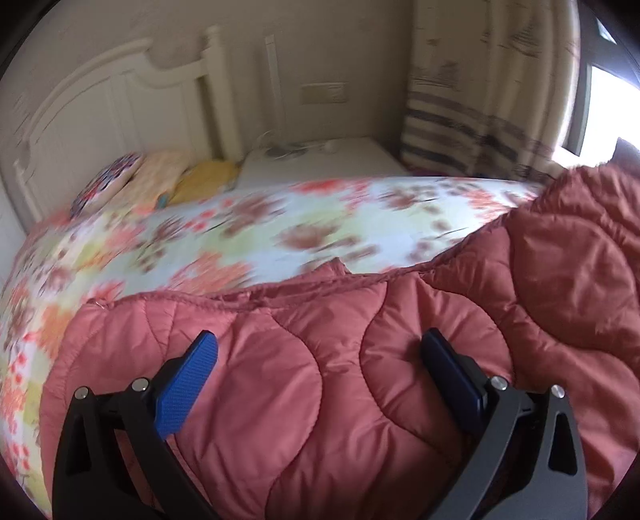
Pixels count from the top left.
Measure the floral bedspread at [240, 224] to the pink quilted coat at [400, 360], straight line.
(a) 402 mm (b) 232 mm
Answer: (b)
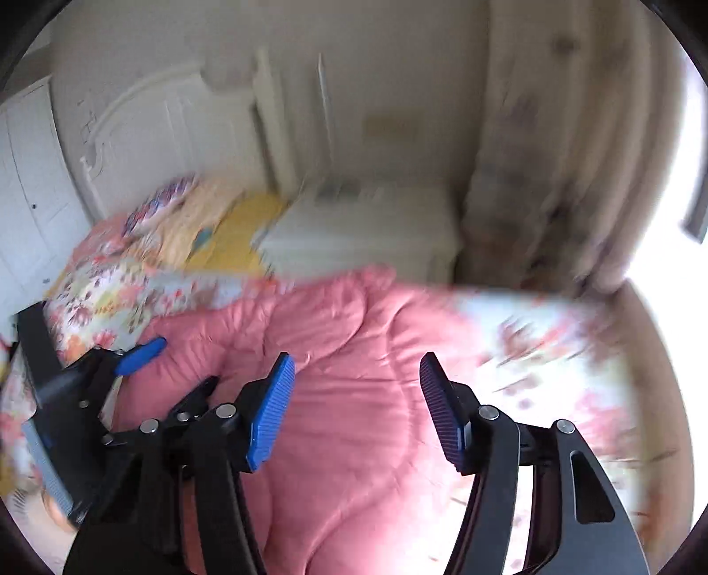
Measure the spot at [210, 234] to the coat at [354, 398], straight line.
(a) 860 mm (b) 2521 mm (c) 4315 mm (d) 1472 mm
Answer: (a)
